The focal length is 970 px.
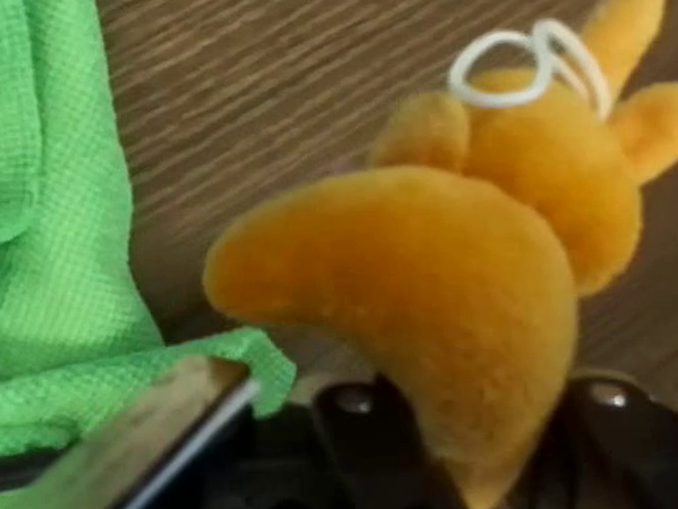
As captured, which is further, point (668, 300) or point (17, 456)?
point (668, 300)

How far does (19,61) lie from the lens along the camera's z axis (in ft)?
0.65

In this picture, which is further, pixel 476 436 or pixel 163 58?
pixel 163 58

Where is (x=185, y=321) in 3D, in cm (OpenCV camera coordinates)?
(-3.9, 1.7, 24.6)

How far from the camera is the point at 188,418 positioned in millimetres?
113

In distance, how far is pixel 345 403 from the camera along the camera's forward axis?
5.01 inches

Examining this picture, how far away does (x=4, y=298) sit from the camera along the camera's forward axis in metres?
0.21

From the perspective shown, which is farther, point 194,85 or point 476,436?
point 194,85

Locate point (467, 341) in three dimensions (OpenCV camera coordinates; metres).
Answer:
(0.017, 0.012, 0.131)

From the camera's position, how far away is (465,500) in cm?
10.1

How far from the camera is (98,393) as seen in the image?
0.21m

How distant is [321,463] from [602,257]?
63 millimetres

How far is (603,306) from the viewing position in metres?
0.29

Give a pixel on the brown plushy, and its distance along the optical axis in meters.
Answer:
[423,265], 0.132 meters

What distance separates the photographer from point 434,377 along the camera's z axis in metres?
0.13

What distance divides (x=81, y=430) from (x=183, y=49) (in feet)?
0.30

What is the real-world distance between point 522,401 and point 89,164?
0.12 m

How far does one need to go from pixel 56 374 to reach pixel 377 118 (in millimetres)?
103
